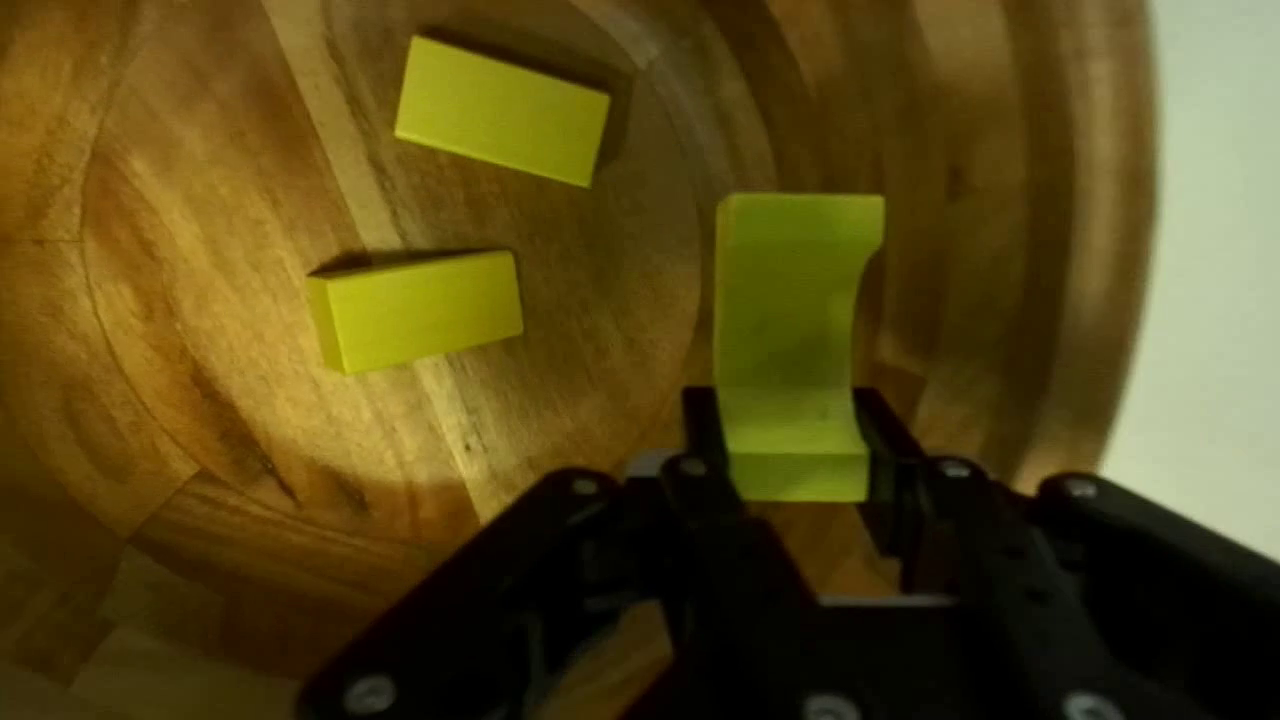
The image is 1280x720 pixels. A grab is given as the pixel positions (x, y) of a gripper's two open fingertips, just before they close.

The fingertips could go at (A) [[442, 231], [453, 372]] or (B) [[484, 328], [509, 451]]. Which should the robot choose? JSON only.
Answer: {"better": "A", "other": "finger_hits_object"}

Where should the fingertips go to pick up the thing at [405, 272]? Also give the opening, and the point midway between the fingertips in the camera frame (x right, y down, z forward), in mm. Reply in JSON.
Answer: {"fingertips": [[405, 226], [436, 384]], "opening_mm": 52, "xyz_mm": [-72, -18, 235]}

